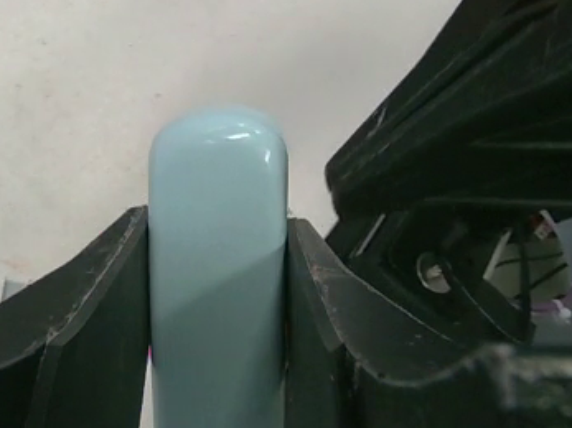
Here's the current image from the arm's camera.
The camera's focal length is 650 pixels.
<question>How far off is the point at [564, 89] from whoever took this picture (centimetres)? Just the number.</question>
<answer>13</answer>
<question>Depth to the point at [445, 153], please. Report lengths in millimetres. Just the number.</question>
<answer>148</answer>
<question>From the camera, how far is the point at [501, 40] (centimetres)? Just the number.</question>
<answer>14</answer>
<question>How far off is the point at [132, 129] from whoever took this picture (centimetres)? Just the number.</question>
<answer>40</answer>
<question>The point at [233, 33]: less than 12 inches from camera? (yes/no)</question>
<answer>no</answer>
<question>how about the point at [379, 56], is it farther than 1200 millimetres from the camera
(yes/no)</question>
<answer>no</answer>
